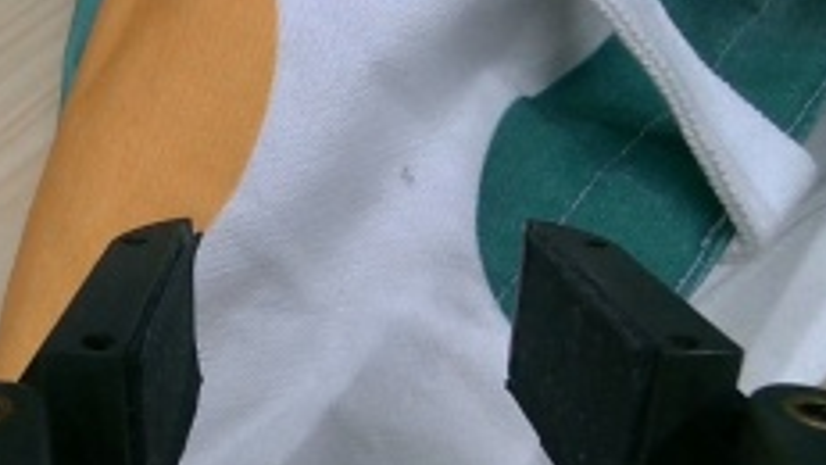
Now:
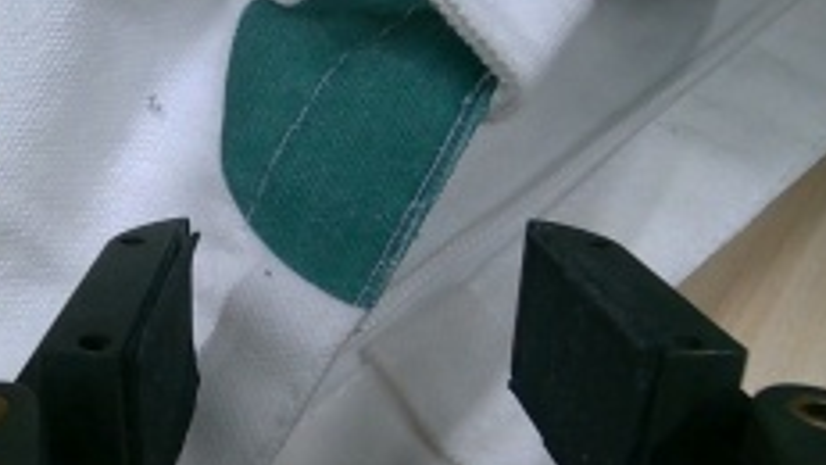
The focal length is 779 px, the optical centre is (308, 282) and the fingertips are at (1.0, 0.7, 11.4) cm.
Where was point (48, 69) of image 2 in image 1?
[326, 132]
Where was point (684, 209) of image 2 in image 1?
out of view
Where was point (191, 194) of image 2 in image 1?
[433, 261]
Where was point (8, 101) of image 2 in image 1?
[291, 155]
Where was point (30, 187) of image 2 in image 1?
[295, 230]
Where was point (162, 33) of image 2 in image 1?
[422, 113]
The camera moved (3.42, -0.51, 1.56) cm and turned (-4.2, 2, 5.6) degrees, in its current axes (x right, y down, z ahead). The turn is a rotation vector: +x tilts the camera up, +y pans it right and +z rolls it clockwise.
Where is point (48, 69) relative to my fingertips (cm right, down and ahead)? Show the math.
In image 1: (326, 132)
Lens distortion: small
Corrected for the turn = (326, 132) rotated by (4.2, -2, -5.6) degrees = (281, 72)
Parallax in x = 281 − 48 = 233 px
Pixels from centre = 281 − 308 = -27 px
Depth = (focal length × move right − pixels from centre × move ahead) ÷ parallax = (779 × 3.42 − (-27) × 1.56) ÷ 233 = (2664.18 − (-42.12)) ÷ 233 = 2706.3 ÷ 233 = 11.6 cm
Right of the camera = (x − centre x) × depth ÷ focal length = (48 − 308) × 11.6 ÷ 779 = -3.9 cm
Down from the camera = (y − centre y) × depth ÷ focal length = (69 − 282) × 11.6 ÷ 779 = -3.2 cm
Offset = (right, down, depth) − fingertips = (-3.9, -3.2, 11.6) − (1.0, 0.7, 11.4) = (-4.9, -3.9, 0.2) cm
Would the fingertips close on that exact spot? no
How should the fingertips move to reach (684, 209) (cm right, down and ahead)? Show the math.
In image 1: out of view, so can't triangulate
Depth by eye ≈ 15.2 cm
Right of the camera = (x − centre x) × depth ÷ focal length = (684 − 308) × 15.2 ÷ 779 = 7.3 cm
Down from the camera = (y − centre y) × depth ÷ focal length = (209 − 282) × 15.2 ÷ 779 = -1.4 cm
Offset = (right, down, depth) − fingertips = (7.3, -1.4, 15.2) − (1.0, 0.7, 11.4) = (6.3, -2.1, 3.8) cm
Would the fingertips close on that exact spot? no
